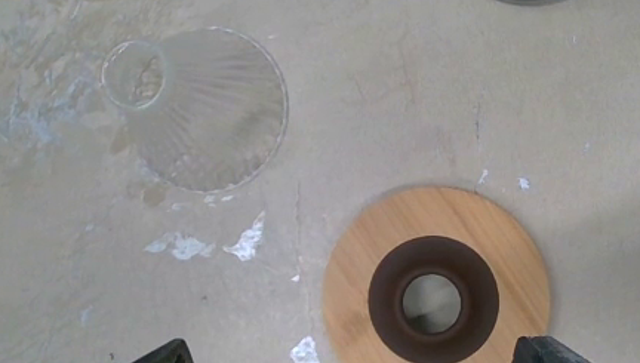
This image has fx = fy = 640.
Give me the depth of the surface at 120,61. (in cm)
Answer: Around 39.4 centimeters.
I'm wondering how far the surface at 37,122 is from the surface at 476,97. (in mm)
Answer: Around 258 millimeters.
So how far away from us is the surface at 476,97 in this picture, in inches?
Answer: Around 13.5 inches.
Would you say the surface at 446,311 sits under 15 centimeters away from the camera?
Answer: No.
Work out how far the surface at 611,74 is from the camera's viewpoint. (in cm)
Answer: Around 32.7 centimeters.
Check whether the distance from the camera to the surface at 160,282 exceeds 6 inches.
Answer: Yes.
